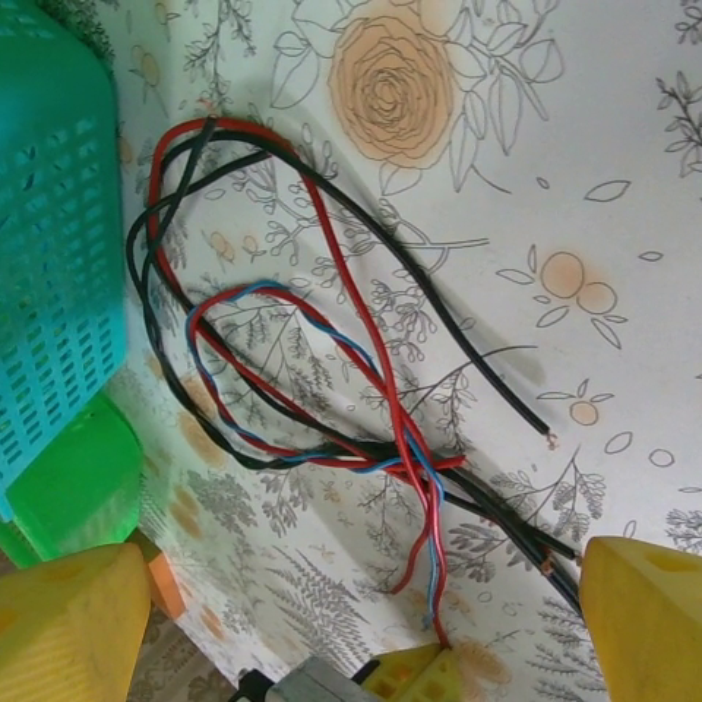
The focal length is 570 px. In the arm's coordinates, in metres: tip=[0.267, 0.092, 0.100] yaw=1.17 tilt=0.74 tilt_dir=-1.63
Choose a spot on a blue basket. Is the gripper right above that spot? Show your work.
Blue basket: pixel (5, 233)
Going straight down, the gripper lands at: (586, 321)
Error right in the picture ~ -0.173 m
Error up in the picture ~ -0.001 m
Picture right, in the arm's axes = (cos(yaw), sin(yaw)) = (cos(1.17), sin(1.17)) = (0.390, 0.921)
Picture up, in the arm's axes = (-sin(yaw), cos(yaw)) = (-0.921, 0.390)
Move = error right * picture right + error up * picture up = -0.173 * (0.390, 0.921) + (-0.001) * (-0.921, 0.390) = (-0.067, -0.160) m
New position = tip + move = (0.267, 0.092) + (-0.067, -0.160) = (0.200, -0.068) m
Length of the move = sqrt((-0.067)**2 + (-0.160)**2) = 0.173 m
Lined up (within 0.02 m)? 0.173 >= 0.02, so no
